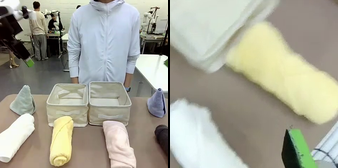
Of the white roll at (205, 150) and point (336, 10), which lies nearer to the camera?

the white roll at (205, 150)

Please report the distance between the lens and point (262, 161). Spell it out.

fifty-four centimetres

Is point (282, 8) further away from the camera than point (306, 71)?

yes

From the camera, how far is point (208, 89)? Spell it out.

fifty-three centimetres

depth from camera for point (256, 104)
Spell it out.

fifty-four centimetres

